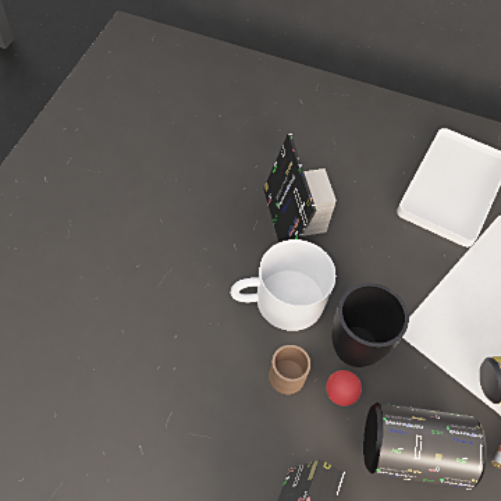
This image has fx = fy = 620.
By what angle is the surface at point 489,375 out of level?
89 deg.
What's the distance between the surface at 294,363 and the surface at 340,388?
7 centimeters.
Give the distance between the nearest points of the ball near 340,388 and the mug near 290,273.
7 centimeters.
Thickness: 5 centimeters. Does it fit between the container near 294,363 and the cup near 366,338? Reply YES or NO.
NO.
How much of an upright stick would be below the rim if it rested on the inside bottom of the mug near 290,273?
7 centimeters.
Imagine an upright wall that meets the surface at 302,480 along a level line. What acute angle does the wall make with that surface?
14 deg.
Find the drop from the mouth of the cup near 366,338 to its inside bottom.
9 centimeters.
